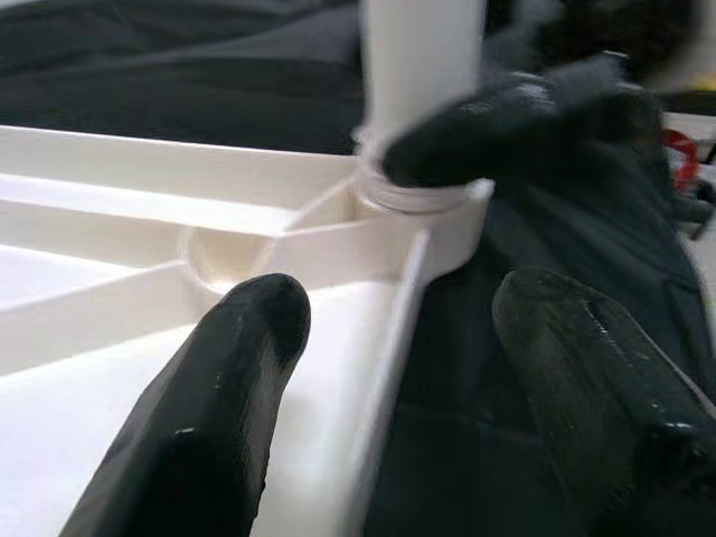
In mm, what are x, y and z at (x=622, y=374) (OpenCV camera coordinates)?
(35, 15, 60)

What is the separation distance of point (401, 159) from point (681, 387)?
3.89 inches

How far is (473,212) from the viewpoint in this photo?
0.544 ft

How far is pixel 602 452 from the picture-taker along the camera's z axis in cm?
6.2

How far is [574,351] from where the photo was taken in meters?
0.07

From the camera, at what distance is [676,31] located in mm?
140

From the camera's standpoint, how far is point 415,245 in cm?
16.1

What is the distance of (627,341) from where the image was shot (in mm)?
65

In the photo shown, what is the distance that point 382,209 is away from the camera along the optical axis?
0.16m

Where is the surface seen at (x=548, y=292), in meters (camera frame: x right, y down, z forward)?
(0.034, 0.005, 0.082)

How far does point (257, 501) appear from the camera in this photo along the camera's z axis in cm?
7.3

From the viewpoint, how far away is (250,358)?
69 millimetres

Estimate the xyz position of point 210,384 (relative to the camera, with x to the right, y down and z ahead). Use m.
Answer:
(-0.021, 0.016, 0.061)
